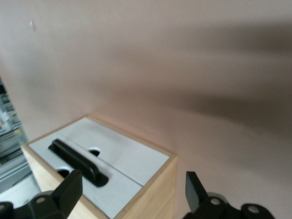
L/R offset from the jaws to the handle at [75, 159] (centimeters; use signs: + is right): -13.8
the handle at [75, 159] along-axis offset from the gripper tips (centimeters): 19.9
